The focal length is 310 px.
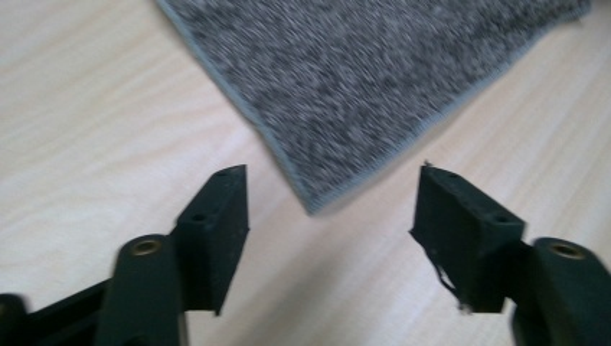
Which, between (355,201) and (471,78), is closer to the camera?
(355,201)

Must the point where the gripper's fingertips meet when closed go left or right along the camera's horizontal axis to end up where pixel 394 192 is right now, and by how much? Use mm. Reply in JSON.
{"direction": "right", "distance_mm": 37}

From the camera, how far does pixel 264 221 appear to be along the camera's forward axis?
0.151m

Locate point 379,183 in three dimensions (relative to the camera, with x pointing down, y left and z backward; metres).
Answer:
(0.006, -0.039, -0.166)

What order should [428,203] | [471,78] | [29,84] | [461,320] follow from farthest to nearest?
1. [471,78]
2. [29,84]
3. [461,320]
4. [428,203]

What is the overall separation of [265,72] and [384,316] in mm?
146

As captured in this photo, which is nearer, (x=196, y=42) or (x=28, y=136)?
(x=28, y=136)

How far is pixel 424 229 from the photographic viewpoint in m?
0.095

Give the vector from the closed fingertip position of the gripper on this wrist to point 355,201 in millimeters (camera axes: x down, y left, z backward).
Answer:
(7, -16, -46)

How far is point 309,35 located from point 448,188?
0.513 ft

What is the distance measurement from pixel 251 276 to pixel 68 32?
181 mm

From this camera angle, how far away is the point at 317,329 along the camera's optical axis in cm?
13.4

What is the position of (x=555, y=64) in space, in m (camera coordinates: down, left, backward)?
(-0.077, -0.177, -0.220)

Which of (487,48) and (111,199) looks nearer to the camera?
(111,199)

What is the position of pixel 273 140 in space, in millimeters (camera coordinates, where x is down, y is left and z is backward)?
(-18, 18, -169)

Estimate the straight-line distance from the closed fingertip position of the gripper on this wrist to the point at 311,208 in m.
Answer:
0.044

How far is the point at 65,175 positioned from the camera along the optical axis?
0.150 metres

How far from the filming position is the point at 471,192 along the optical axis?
81mm

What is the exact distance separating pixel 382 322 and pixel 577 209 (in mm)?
130

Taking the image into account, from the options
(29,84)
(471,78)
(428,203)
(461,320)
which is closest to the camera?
(428,203)

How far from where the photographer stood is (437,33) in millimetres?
218

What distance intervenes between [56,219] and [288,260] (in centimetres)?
10.7

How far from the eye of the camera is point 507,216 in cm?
6.9

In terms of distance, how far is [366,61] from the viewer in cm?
20.0

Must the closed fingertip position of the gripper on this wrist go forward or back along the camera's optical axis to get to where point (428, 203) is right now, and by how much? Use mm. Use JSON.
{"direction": "back", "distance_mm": 21}

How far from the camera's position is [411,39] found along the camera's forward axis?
0.213m

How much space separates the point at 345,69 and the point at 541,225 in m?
0.140
